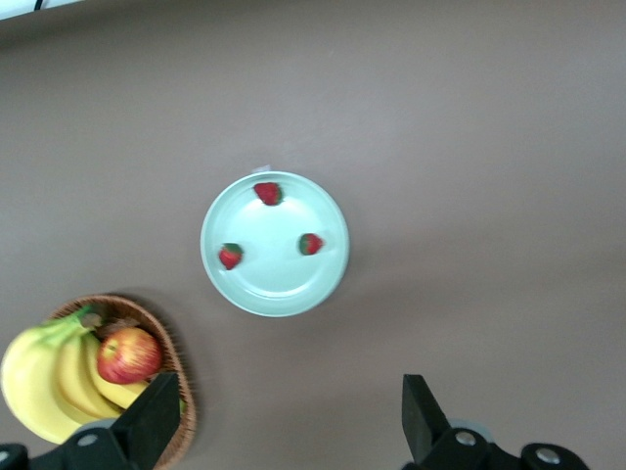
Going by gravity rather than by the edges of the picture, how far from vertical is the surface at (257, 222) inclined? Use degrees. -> 88
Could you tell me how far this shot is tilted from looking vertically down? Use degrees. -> 6
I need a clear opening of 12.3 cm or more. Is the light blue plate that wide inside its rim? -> Yes.
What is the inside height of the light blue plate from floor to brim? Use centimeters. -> 2.0
